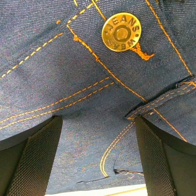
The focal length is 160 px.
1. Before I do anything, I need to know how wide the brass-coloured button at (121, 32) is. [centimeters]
2.3 centimeters or so.
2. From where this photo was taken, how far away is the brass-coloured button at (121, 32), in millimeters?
94 millimeters, roughly.
